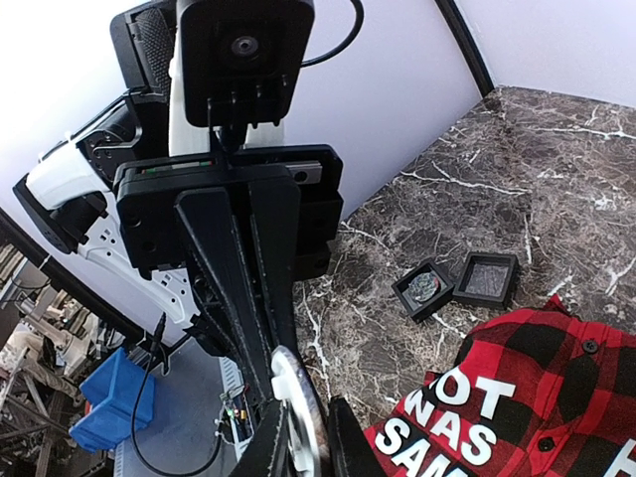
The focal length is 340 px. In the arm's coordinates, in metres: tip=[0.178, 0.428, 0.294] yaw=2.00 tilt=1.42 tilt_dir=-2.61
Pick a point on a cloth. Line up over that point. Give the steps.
Cloth: pixel (535, 399)
Spot straight below the gripper: (309, 411)
Gap right in the picture ≈ 0.076 m
Gap up in the picture ≈ 0.037 m
Picture right, in the arm's axes = (cos(yaw), sin(yaw)) = (cos(2.00), sin(2.00)) = (-0.416, 0.909)
Picture up, in the arm's axes = (-sin(yaw), cos(yaw)) = (-0.909, -0.416)
Move = gap right * picture right + gap up * picture up = 0.076 * (-0.416, 0.909) + 0.037 * (-0.909, -0.416) = (-0.065, 0.054) m
Target = tip + move = (0.178, 0.428) + (-0.065, 0.054) = (0.113, 0.482) m
Length of the move = sqrt((-0.065)^2 + 0.054^2) = 0.085 m
Already lined up (within 0.02 m)? 0.085 >= 0.02, so no
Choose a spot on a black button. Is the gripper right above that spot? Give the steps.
Black button: pixel (547, 444)
Spot straight below the gripper: (309, 411)
Gap right in the picture ≈ 0.075 m
Gap up in the picture ≈ 0.006 m (measured parallel to the ground, though from here the point appears below the landing spot)
Picture right, in the arm's axes = (cos(yaw), sin(yaw)) = (cos(2.00), sin(2.00)) = (-0.416, 0.909)
Picture up, in the arm's axes = (-sin(yaw), cos(yaw)) = (-0.909, -0.416)
Move = gap right * picture right + gap up * picture up = 0.075 * (-0.416, 0.909) + 0.006 * (-0.909, -0.416) = (-0.037, 0.066) m
Target = tip + move = (0.178, 0.428) + (-0.037, 0.066) = (0.141, 0.494) m
Length of the move = sqrt((-0.037)^2 + 0.066^2) = 0.076 m
Lined up (within 0.02 m)? 0.076 >= 0.02, so no
